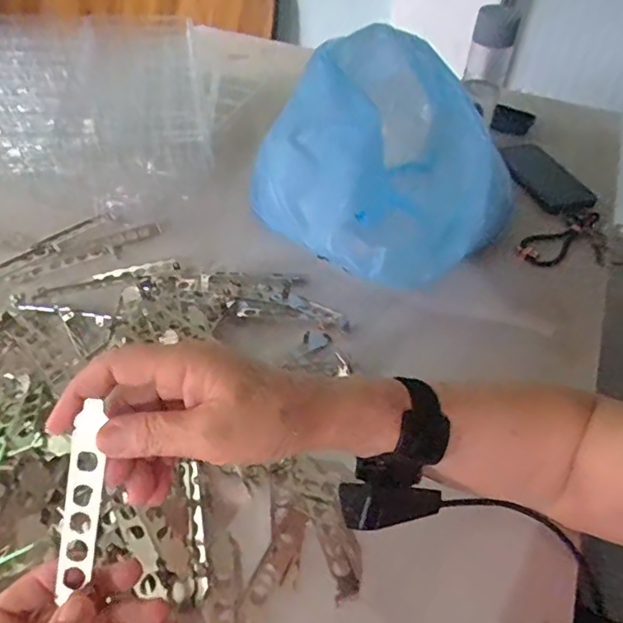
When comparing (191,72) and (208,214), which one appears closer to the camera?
(208,214)

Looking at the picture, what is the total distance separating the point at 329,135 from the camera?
1.878 ft

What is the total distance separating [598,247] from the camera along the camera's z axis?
0.722 metres

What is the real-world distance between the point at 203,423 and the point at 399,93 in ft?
1.773

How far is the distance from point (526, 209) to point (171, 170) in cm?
46.8

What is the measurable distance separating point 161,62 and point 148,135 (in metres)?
0.220

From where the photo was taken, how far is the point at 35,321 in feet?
1.817

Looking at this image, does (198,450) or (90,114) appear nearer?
(198,450)

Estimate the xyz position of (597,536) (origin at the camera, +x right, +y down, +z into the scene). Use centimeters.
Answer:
(21.7, 17.1, 39.9)

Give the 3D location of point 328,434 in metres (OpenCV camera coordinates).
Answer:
(0.010, 0.072, 0.306)

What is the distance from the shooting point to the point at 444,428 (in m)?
0.351

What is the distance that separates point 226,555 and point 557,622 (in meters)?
0.244

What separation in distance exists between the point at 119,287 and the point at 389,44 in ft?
1.444

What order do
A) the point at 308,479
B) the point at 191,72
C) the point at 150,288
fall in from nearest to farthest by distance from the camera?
1. the point at 308,479
2. the point at 150,288
3. the point at 191,72

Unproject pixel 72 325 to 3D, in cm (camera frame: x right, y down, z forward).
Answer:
(-24.7, 1.4, 54.5)

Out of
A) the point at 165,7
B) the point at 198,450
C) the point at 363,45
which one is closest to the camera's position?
the point at 198,450

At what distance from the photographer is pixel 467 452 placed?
0.412m

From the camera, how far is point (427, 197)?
671 mm

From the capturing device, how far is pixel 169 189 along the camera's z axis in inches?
25.82

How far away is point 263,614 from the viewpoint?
370 mm

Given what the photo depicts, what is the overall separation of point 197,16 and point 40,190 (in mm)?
1733

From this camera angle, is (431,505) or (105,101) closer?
(431,505)

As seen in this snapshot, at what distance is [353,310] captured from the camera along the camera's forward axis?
2.070 ft
